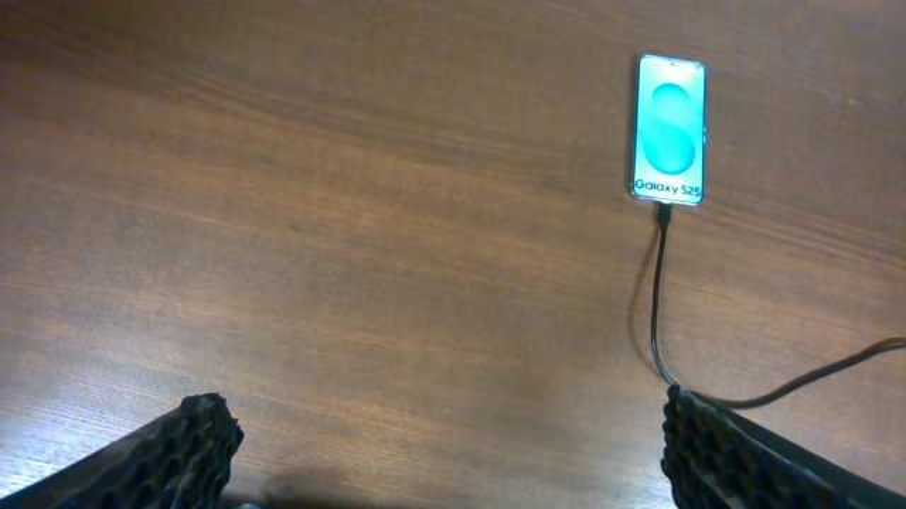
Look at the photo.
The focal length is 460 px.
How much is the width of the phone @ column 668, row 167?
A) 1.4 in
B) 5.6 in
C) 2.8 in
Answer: C) 2.8 in
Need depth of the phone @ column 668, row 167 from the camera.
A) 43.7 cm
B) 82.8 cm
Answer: A) 43.7 cm
